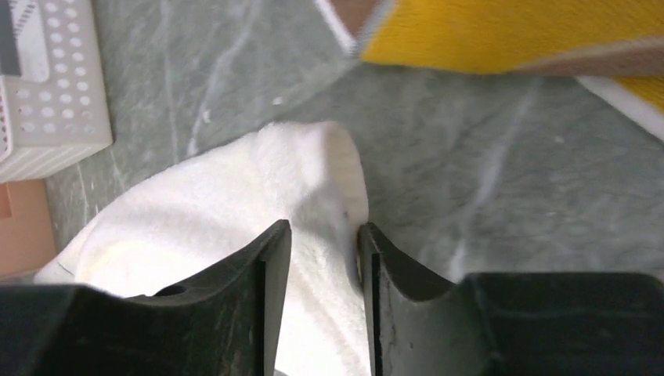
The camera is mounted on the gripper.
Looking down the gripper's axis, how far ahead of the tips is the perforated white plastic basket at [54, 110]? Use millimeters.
173 mm

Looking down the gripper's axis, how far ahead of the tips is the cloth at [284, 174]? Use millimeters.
30 mm

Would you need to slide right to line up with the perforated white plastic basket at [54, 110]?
no

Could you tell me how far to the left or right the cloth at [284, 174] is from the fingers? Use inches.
left by 0.8 in

